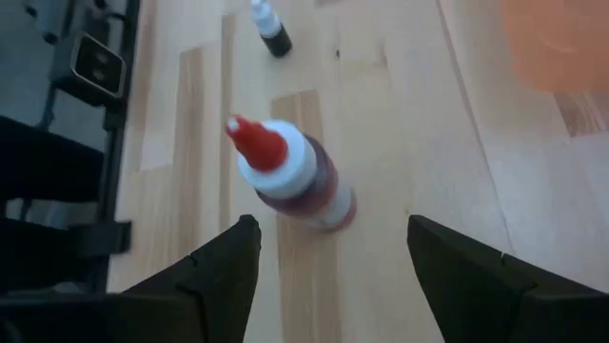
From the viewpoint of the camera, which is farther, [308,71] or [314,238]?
[308,71]

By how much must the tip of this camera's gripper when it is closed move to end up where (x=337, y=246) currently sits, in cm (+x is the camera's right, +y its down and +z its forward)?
(0.9, 2.5, 7.8)

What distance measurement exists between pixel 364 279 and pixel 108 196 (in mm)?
218

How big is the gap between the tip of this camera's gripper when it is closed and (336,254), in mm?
82

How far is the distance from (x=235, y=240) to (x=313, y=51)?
0.19 metres

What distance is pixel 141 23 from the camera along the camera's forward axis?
1.019 feet

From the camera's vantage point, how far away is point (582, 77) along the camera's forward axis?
17.2 centimetres

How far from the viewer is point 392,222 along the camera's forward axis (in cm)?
18.1

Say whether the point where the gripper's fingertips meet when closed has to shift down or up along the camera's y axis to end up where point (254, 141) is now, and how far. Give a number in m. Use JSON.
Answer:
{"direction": "up", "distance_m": 0.029}

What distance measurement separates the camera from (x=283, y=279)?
190 millimetres

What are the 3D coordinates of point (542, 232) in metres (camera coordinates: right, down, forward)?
(0.124, 0.031, 0.159)

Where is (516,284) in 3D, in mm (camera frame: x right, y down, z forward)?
(42, 22, 60)

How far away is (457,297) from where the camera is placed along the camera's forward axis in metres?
0.08

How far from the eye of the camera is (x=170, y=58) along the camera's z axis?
28.2cm

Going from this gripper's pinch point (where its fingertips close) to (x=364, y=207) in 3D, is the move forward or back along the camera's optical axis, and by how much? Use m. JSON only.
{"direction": "forward", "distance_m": 0.079}

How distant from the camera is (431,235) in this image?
89mm

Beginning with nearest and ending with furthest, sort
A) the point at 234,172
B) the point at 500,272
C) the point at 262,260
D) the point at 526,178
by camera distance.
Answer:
the point at 500,272 → the point at 526,178 → the point at 262,260 → the point at 234,172

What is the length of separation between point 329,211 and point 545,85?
0.15 meters

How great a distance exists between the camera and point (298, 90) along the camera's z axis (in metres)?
0.23

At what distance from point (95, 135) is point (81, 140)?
0.10m

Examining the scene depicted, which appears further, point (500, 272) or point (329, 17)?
point (329, 17)

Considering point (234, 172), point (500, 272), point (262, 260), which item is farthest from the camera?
point (234, 172)

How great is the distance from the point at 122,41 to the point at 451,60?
307 millimetres

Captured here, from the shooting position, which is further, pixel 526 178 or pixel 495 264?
pixel 526 178

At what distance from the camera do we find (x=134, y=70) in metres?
0.29

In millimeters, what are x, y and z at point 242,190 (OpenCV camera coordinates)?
(-45, 12, 220)

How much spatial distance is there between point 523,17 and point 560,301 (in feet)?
0.68
